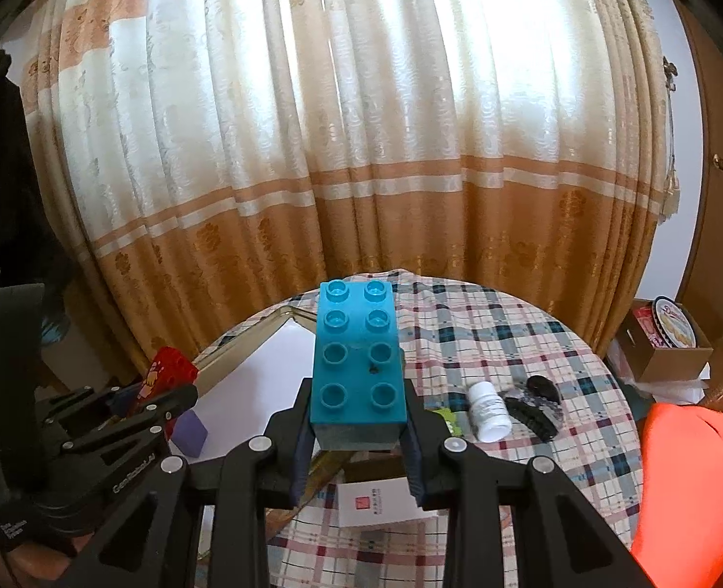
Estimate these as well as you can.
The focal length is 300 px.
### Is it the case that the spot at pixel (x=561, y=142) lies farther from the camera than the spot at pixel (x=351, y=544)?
yep

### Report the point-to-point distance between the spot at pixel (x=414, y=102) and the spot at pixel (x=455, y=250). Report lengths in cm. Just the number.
31.9

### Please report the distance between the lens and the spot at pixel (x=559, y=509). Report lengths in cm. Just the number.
4.8

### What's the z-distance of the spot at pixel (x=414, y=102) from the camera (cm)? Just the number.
49.2

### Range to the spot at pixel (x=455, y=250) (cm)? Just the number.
61.3

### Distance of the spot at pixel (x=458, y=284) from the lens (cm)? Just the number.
47.4

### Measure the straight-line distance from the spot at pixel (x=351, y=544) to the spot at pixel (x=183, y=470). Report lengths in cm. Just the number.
20.2

